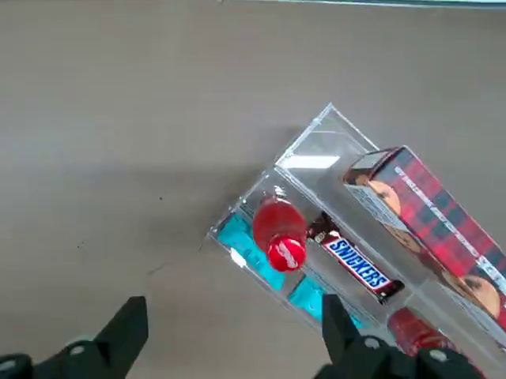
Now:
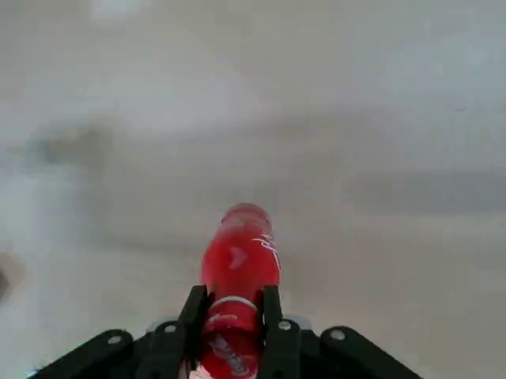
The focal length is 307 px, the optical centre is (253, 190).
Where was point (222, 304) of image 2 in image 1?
moved
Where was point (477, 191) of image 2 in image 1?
[174, 262]
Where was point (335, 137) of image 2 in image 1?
[68, 208]
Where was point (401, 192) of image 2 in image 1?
[120, 260]
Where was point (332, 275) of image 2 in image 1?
[61, 337]
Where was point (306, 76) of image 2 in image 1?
[45, 152]
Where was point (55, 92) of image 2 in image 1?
out of view
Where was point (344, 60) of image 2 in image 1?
[77, 145]
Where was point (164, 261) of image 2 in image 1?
out of view
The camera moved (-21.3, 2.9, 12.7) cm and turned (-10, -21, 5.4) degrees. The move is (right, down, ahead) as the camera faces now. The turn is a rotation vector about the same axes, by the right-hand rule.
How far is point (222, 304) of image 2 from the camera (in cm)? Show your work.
Match in image 1: it moved, so can't triangulate
Depth by eye ≈ 13.6 cm
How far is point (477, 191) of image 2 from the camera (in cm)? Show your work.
Match in image 1: (174, 262)
Lens distortion: small
Corrected for the turn = (174, 262) rotated by (10, 21, -5.4) degrees = (293, 207)
Shift in x = 293 - 477 = -184 px
Pixels from centre = 293 - 253 = 40 px
Depth = (focal length * move right - pixels from centre * move ahead) / shift = (307 * (-21.3) - 40 * 12.7) / (-184) = (-6539.1 - 508) / (-184) = -7047.1 / (-184) = 38.3 cm
